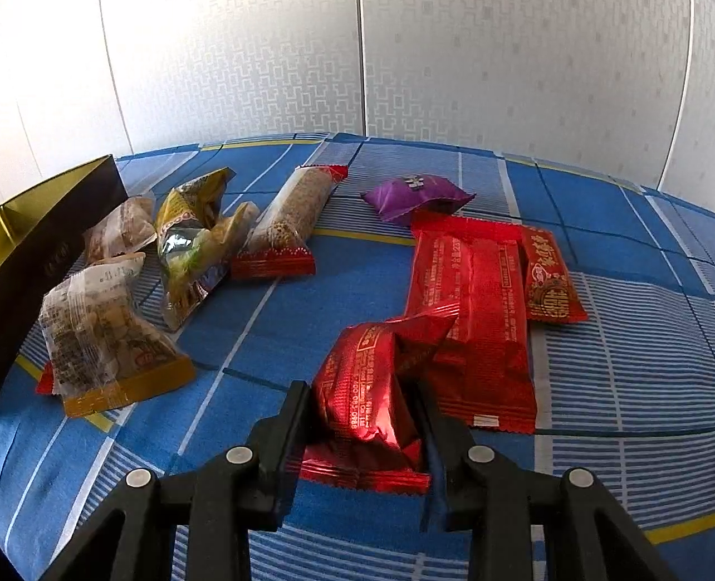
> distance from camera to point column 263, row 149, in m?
Around 0.337m.
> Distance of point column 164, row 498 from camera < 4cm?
No.
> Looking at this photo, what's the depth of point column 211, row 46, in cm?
Around 31.6cm.
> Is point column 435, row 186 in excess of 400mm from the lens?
No.
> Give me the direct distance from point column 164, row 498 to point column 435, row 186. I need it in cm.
Around 19.2cm.
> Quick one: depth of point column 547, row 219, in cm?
Around 21.8cm.
